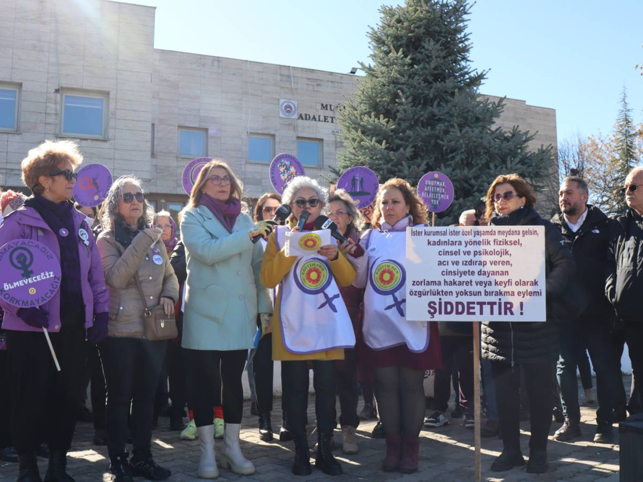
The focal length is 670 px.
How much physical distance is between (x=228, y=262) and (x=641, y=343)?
325cm

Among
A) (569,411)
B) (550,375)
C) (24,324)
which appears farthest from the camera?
(569,411)

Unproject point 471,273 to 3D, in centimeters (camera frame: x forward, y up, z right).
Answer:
(441, -22, 99)

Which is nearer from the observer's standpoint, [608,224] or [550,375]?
[550,375]

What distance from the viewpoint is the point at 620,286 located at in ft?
16.9

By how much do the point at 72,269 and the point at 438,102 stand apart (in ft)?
29.9

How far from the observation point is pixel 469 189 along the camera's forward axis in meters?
11.5

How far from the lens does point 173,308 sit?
450 centimetres

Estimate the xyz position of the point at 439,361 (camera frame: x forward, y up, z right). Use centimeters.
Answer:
(470, -85, 83)

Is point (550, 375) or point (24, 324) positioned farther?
point (550, 375)

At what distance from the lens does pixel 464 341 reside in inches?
248

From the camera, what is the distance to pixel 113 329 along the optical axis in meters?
4.34

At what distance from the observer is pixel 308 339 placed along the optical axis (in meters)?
4.49

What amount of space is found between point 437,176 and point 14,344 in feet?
23.1

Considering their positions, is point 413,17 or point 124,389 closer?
point 124,389

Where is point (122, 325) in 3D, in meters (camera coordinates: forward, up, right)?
(4.35, -0.55, -1.30)

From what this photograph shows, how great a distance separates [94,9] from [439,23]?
1523 cm

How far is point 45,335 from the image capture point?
13.0ft

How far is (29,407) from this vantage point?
12.8ft

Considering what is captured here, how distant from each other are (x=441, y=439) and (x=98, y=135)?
795 inches

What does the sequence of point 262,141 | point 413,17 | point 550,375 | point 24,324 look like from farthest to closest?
point 262,141, point 413,17, point 550,375, point 24,324

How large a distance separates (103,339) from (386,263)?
6.51 ft

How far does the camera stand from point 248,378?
7188mm
